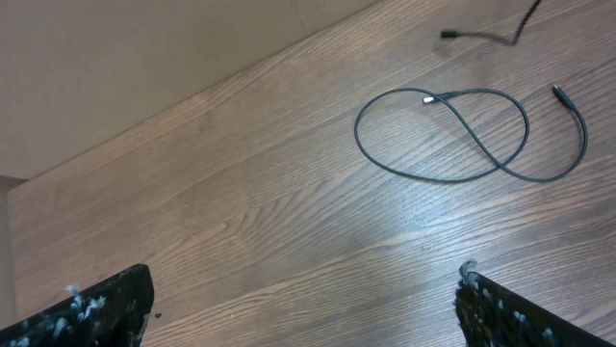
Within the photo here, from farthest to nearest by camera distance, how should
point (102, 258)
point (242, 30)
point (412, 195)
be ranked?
1. point (102, 258)
2. point (242, 30)
3. point (412, 195)

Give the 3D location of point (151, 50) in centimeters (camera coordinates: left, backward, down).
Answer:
(24.4, -47.9, -19.1)

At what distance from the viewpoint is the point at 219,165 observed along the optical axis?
55.8 cm

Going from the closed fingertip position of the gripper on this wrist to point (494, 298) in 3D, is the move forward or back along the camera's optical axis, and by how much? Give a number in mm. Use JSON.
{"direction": "back", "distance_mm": 18}

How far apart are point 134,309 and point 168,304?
519 millimetres

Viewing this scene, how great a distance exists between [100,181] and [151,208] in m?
0.14

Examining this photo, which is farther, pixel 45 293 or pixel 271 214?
pixel 45 293

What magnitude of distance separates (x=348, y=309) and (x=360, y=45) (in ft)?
1.40

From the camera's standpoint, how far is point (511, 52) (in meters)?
0.47

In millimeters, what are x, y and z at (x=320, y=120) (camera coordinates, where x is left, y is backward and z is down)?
(-20, -526, -91)

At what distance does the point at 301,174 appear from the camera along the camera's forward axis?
1.689 feet

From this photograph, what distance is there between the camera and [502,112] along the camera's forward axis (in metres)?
0.46

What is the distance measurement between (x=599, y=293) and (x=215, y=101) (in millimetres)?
640

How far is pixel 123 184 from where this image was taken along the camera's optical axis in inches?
23.80

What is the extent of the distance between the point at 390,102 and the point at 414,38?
118mm

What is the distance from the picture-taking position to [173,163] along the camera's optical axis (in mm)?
584

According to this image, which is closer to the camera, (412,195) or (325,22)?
(412,195)

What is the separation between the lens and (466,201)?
443mm

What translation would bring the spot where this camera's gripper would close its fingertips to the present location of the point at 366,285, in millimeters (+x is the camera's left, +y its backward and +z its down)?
(-84, -359, 129)

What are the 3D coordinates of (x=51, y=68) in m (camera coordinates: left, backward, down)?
(0.374, -0.449, -0.153)

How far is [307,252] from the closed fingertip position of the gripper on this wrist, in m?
0.40

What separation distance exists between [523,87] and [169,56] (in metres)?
0.54

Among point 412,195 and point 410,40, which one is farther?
point 410,40

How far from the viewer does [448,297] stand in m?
0.42

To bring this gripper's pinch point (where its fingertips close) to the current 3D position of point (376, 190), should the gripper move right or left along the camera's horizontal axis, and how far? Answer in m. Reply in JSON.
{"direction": "right", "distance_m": 0.104}

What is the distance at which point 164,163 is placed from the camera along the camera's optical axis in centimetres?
59.0

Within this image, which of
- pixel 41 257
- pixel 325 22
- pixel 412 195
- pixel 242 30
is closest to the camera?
pixel 412 195
